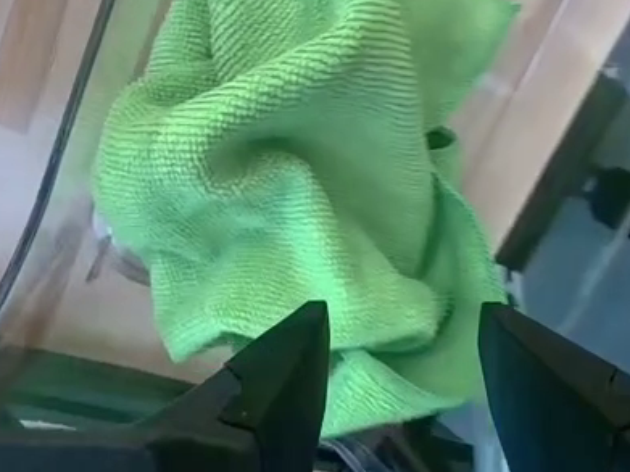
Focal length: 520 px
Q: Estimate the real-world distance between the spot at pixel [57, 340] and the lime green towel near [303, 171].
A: Looks like 0.147 m.
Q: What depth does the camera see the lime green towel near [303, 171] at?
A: I'd estimate 0.149 m.
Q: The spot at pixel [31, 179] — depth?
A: Close to 0.205 m.
